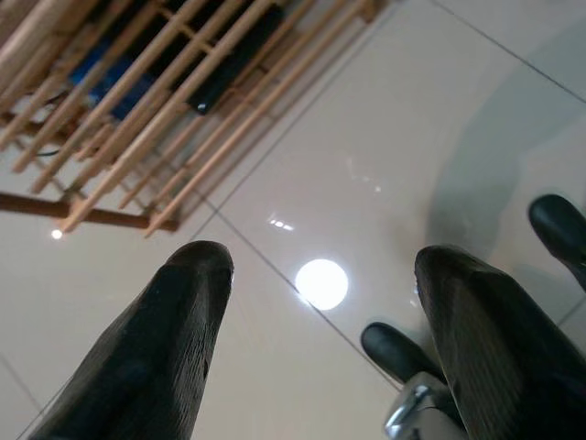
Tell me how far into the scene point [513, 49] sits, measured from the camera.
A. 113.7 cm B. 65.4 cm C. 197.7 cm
B
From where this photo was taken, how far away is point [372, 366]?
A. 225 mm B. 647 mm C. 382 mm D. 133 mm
B
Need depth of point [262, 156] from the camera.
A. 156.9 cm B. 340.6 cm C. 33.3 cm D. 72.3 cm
D
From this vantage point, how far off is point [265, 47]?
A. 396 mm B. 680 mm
B
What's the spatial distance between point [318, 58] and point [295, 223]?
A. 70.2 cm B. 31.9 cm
B
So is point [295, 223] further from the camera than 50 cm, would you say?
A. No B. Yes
B
